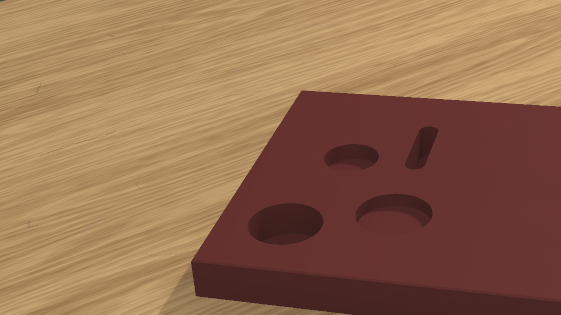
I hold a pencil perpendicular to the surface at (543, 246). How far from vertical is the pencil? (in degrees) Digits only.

0

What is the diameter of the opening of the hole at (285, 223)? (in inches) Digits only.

0.9

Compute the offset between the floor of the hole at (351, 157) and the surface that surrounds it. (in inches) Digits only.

0.2

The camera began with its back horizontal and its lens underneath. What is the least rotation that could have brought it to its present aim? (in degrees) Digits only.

61

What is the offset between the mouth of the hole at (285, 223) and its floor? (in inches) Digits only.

0.5

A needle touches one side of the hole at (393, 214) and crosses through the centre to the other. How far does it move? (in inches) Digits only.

0.9

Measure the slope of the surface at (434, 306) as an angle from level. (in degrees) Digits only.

90

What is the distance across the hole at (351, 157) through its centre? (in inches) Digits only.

0.7

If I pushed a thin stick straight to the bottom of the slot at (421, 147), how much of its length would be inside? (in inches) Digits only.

0.5

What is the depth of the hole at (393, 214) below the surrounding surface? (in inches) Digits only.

0.2

